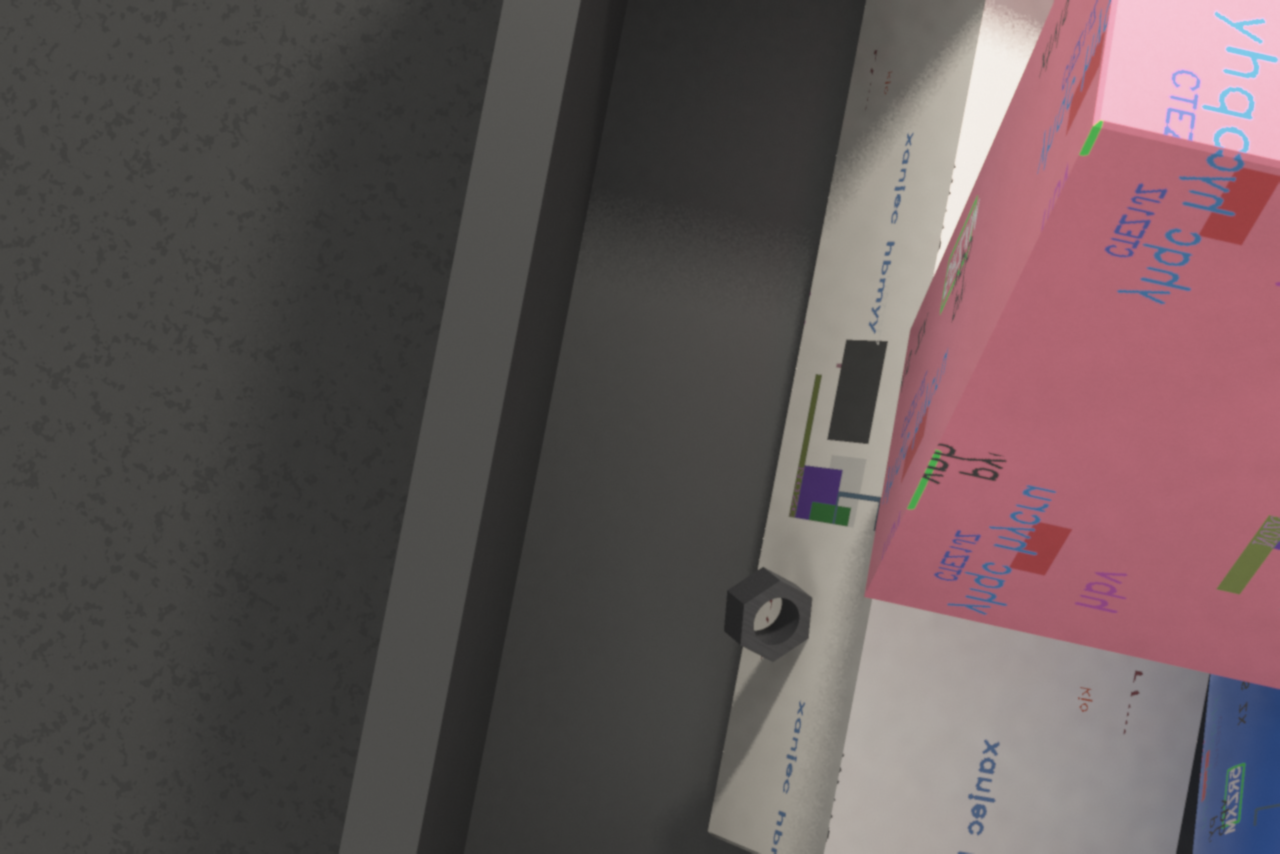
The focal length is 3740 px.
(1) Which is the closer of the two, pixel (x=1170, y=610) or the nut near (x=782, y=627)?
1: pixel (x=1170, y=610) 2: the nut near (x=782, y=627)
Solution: 1
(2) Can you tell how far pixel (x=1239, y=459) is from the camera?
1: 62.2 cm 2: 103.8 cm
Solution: 1
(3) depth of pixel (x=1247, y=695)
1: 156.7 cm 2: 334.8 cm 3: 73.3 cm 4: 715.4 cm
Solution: 3
